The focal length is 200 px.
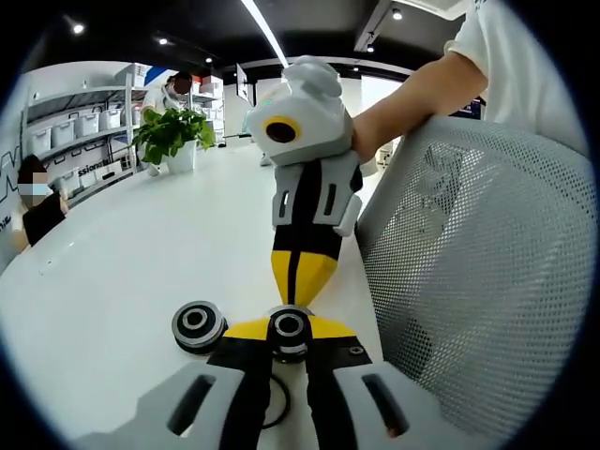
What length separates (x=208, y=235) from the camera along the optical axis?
261 mm

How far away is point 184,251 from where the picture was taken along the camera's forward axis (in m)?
0.226

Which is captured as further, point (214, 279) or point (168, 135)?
point (168, 135)

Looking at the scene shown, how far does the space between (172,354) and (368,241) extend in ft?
0.844

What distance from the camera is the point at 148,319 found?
0.425ft

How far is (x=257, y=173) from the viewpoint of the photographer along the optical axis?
58.0 cm

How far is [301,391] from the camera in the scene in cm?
9.3

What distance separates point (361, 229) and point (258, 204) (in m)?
0.188

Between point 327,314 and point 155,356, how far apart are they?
147 mm

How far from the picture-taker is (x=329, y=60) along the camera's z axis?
12.079 ft

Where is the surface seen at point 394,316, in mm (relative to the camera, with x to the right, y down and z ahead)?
(100, 90, 169)

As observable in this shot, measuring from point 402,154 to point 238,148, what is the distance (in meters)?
1.359

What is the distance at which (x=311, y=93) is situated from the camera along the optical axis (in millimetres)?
118

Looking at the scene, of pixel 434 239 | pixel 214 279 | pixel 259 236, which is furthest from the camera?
pixel 259 236

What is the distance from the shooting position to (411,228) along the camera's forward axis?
191 millimetres

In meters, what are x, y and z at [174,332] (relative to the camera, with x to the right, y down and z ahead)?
(-0.087, 0.075, 0.108)

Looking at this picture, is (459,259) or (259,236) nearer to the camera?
(459,259)
